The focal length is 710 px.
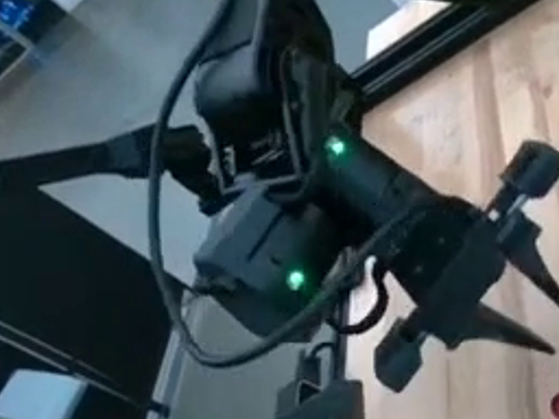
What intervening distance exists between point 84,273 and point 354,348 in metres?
2.160

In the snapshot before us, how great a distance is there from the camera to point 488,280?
380 mm

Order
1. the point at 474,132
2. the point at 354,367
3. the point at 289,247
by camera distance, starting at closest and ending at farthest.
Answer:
the point at 289,247 < the point at 354,367 < the point at 474,132

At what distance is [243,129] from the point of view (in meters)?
0.418

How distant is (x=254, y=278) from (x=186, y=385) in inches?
91.04

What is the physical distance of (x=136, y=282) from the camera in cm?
282.7

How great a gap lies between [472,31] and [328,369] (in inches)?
16.35

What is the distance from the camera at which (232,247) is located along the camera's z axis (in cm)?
38.6

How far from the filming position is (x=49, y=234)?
2.640m

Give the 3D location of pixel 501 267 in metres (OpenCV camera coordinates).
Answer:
(0.123, 0.031, 0.379)

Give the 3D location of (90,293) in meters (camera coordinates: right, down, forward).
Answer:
(-0.636, 0.301, 2.647)

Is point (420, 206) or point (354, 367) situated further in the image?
point (354, 367)

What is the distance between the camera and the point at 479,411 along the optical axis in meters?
0.481

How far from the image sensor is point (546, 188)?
1.305 feet

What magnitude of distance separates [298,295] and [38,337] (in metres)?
2.203

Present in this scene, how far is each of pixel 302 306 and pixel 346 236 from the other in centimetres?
6.0

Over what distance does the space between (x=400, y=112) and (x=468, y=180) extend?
7.66 inches

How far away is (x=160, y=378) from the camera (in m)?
2.676

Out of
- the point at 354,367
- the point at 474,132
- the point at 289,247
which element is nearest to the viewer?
the point at 289,247

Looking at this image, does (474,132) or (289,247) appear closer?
(289,247)

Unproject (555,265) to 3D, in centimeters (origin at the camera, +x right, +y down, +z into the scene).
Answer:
(20.9, 4.1, 50.8)

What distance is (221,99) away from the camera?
41.1 centimetres
